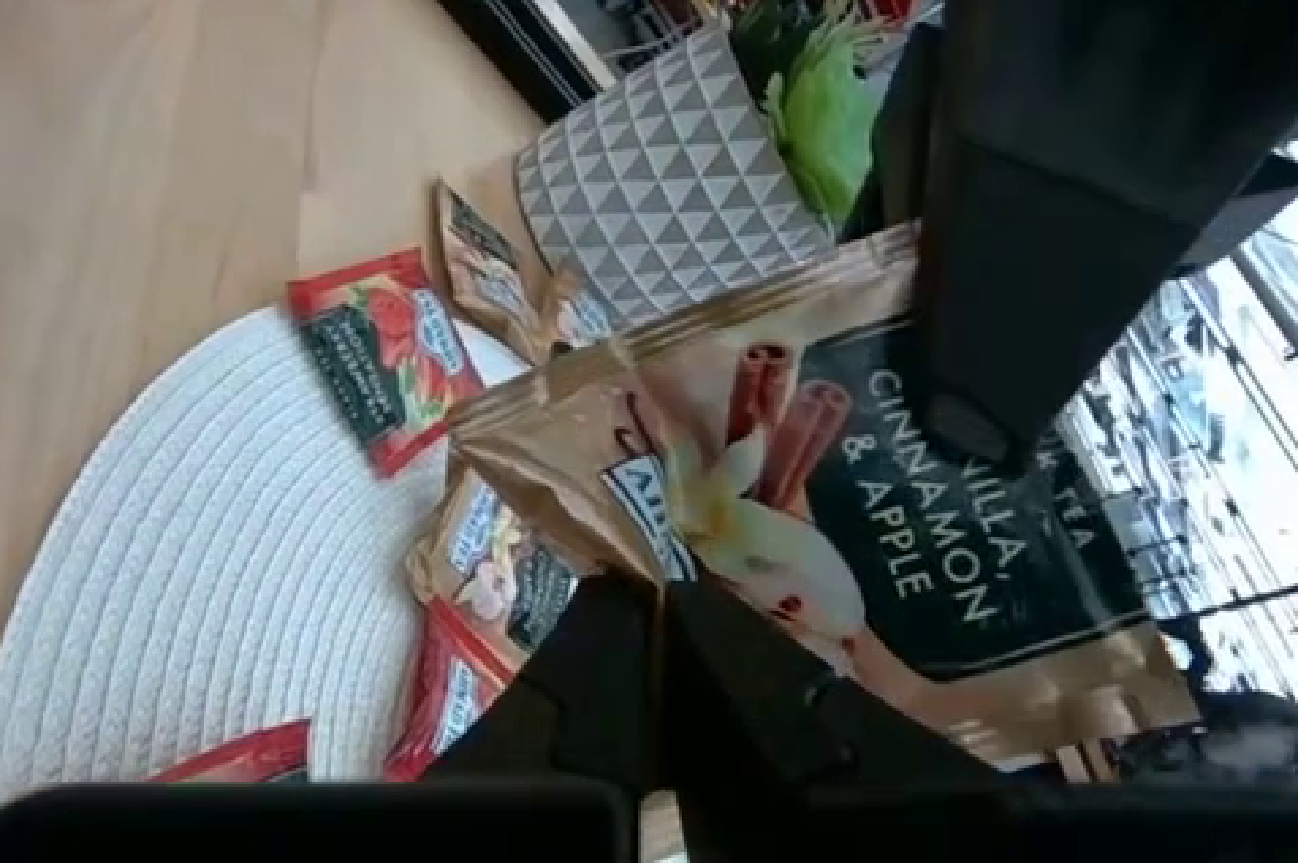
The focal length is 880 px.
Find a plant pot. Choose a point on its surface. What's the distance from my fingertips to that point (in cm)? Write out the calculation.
Where the fingertips would meet: at (643, 600), depth: about 10.9 cm
Plant pot: at (661, 204), depth: about 41.9 cm
Forward = object depth - fingertip depth = 41.9 - 10.9 = 31.0 cm
Right of the fingertips: about 3.9 cm
Down from the fingertips: about -13.6 cm
Total distance = sqrt(forward^2 + right^2 + down^2) = sqrt(31.0^2 + 3.9^2 + (-13.6)^2) = 34.1 cm
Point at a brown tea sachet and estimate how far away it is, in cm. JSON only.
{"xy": [704, 449], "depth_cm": 10.9}
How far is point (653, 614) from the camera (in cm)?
9.1
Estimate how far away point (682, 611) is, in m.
0.09
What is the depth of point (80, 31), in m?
0.24
